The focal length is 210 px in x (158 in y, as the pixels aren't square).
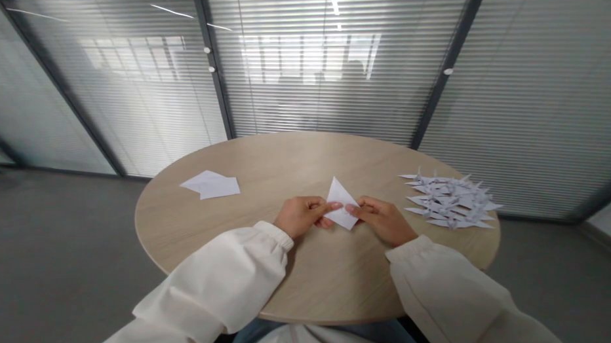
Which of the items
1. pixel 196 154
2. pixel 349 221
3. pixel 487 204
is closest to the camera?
pixel 349 221

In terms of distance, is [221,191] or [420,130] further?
[420,130]

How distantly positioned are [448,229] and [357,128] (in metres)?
1.465

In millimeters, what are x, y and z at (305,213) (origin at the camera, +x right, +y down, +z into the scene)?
(1, 87, 332)

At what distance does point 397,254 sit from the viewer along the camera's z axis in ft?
0.957

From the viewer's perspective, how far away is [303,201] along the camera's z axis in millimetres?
342

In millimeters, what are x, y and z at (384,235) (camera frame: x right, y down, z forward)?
(114, 123, 312)

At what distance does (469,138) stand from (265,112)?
155.0cm

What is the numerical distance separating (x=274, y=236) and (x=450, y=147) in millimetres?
1196

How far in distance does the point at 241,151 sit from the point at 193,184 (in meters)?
0.264

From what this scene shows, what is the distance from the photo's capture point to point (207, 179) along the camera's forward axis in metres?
0.538

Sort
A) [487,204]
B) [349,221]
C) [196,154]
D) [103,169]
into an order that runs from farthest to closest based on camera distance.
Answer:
[103,169], [196,154], [487,204], [349,221]

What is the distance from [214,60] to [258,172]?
915mm

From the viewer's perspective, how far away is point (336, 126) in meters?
1.767

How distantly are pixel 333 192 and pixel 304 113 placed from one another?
1.747 m

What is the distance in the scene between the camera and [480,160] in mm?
1145

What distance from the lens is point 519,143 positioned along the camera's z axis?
1.071 meters

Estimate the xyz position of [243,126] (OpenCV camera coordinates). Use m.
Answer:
(-0.384, -0.373, 1.281)

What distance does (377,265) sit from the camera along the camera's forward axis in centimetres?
32.4

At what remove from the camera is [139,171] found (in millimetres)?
1862

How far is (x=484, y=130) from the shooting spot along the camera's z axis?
1.043 metres

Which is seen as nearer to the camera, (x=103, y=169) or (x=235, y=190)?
(x=235, y=190)
